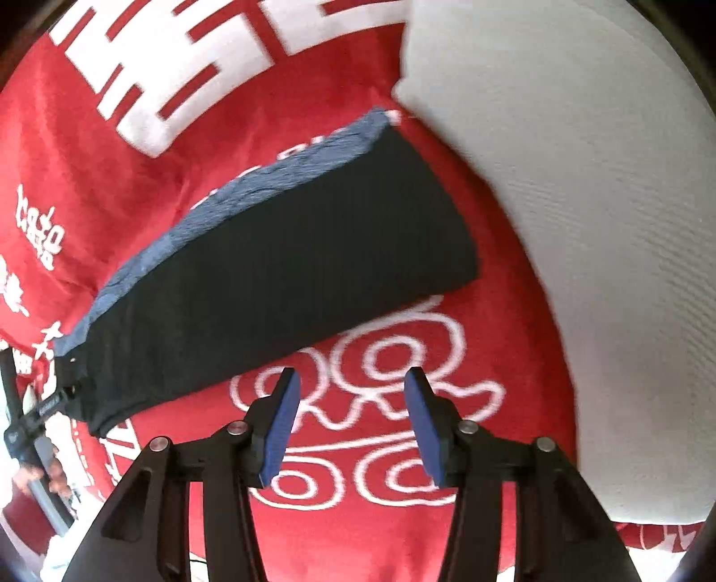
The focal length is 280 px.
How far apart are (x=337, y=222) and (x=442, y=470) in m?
0.145

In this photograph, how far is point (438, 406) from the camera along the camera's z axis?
0.284 ft

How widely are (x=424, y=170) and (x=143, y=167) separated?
295mm

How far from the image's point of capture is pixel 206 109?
0.187 metres

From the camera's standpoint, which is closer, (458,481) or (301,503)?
(458,481)

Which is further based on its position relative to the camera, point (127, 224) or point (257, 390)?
point (127, 224)

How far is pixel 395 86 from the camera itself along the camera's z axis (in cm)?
19.5

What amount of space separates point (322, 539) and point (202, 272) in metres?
0.231

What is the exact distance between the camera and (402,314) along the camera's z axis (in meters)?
0.159

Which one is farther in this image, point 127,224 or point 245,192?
point 127,224

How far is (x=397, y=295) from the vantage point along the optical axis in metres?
0.154

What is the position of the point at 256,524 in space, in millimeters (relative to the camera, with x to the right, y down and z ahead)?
(-79, 181, 166)

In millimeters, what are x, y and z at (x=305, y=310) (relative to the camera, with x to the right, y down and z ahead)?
(-28, 3, 166)

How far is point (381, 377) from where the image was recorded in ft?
0.513

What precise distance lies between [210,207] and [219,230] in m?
0.023

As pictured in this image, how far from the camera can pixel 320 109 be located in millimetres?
215

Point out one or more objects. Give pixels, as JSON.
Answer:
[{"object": "pillow", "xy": [582, 201]}]

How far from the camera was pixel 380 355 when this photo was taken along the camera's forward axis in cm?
15.9
